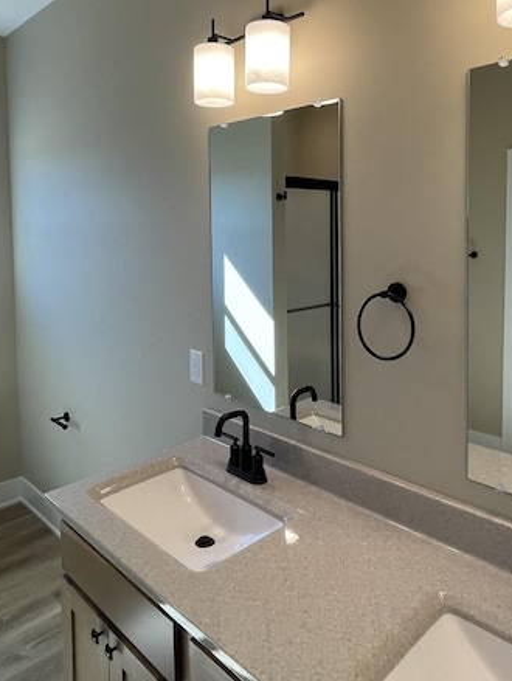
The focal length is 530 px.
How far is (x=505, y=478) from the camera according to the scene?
3.87 feet

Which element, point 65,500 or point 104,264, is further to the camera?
point 104,264

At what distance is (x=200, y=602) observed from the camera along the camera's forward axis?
1.11 m

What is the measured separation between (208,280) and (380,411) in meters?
0.76

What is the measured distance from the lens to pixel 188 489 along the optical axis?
170 centimetres

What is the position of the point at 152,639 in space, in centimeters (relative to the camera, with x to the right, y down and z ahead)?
(-21, 60, 124)

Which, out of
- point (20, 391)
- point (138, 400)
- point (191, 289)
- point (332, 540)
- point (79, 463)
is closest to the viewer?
point (332, 540)

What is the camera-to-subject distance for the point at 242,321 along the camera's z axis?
174cm

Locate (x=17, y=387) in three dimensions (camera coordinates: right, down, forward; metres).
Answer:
(-1.40, 0.23, 3.29)

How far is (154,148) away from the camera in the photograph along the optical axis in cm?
195

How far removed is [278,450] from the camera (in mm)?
1656

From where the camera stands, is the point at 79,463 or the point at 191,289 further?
the point at 79,463

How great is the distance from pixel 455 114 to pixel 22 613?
260 centimetres

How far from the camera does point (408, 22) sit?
3.70 feet

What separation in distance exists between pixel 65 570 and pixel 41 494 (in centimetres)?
173

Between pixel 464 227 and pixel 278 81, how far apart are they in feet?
2.14

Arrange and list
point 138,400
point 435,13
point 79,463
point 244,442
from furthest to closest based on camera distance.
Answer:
1. point 79,463
2. point 138,400
3. point 244,442
4. point 435,13

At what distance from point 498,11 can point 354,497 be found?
46.1 inches

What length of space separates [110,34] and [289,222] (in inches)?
50.9

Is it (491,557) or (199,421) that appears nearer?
(491,557)

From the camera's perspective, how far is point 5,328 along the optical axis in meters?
3.18

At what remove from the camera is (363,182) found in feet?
4.29

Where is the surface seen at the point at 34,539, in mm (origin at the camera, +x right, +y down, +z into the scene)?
(-1154, 993, 3064)
